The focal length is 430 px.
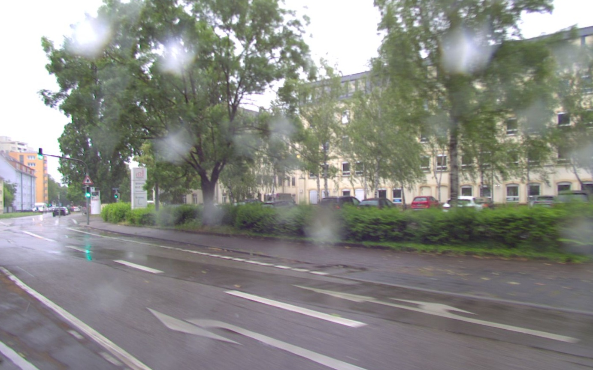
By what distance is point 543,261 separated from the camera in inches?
439

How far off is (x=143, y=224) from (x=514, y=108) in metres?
23.6

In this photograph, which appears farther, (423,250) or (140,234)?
(140,234)

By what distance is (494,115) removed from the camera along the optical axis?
47.2ft

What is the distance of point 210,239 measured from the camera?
1976 centimetres

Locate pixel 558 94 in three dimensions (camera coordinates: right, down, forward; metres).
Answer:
(7.95, -2.66, 13.28)

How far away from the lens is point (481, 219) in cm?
1237

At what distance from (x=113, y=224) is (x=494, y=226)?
30.1 metres

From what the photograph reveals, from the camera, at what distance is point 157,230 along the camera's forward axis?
85.3 feet

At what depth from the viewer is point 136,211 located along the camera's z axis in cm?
3070

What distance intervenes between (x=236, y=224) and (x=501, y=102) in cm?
1210

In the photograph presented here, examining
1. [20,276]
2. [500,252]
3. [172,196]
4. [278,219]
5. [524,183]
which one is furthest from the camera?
[172,196]

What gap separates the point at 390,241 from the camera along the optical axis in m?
14.6

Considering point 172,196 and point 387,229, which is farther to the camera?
point 172,196

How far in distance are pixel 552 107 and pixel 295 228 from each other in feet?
31.5

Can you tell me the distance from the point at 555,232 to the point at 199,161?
54.8 feet

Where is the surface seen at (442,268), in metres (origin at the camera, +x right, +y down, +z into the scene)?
(3.70, 2.08, 10.86)

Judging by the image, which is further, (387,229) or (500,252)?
(387,229)

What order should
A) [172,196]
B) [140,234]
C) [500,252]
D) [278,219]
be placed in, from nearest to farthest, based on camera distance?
[500,252] → [278,219] → [140,234] → [172,196]

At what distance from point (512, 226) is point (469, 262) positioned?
1663 mm

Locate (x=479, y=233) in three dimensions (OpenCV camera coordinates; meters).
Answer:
(5.34, 1.37, 12.58)

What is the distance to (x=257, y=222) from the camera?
19190 mm

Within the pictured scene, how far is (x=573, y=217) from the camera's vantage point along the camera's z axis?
10948 millimetres
